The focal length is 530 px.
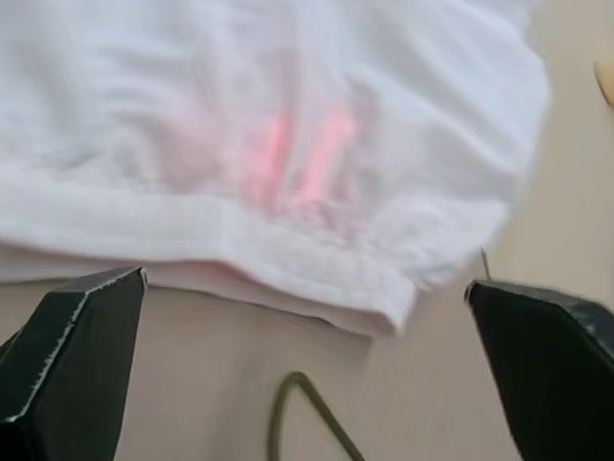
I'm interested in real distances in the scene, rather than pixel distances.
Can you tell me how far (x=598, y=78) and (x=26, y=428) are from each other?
0.67 m

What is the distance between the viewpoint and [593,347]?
68 millimetres

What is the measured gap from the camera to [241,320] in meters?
0.20

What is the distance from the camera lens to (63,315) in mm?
68

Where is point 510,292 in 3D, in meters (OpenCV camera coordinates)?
(0.033, 0.010, 0.089)

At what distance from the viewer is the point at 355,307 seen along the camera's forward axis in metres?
0.22

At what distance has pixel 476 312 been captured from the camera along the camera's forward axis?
0.10 m

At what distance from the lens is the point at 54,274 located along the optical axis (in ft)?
0.49

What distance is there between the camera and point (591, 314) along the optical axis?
73 millimetres

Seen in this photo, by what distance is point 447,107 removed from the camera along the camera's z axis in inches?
11.85

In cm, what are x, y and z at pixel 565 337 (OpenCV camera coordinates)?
(3.5, 1.4, 7.3)

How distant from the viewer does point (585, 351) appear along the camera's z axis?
0.226ft

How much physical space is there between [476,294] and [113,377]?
0.07m

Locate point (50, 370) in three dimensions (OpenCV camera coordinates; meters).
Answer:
(-0.030, 0.016, 0.059)
